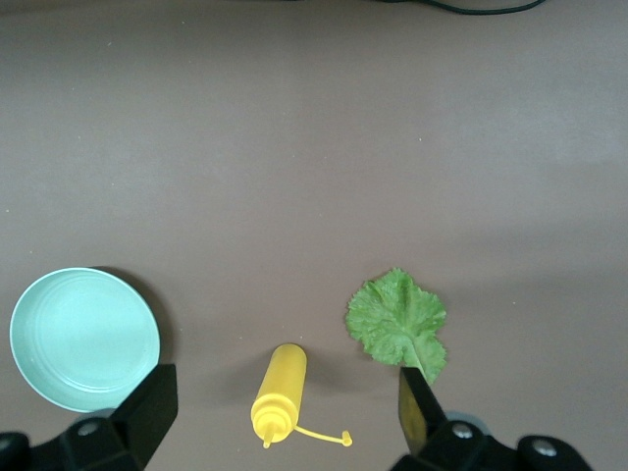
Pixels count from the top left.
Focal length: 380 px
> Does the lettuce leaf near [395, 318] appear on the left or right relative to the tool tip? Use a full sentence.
Relative to my fingers, the lettuce leaf near [395, 318] is on my right.
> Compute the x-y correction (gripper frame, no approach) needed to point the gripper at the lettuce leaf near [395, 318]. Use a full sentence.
The in-plane displacement from the gripper axis to the lettuce leaf near [395, 318] amounts to 11.6 cm right and 8.2 cm down.
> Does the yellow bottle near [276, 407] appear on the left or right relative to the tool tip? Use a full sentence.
Relative to my fingers, the yellow bottle near [276, 407] is on my left.
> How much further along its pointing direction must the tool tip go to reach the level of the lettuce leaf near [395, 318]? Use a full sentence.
The gripper's remaining advance to be level with the lettuce leaf near [395, 318] is 31.7 cm.
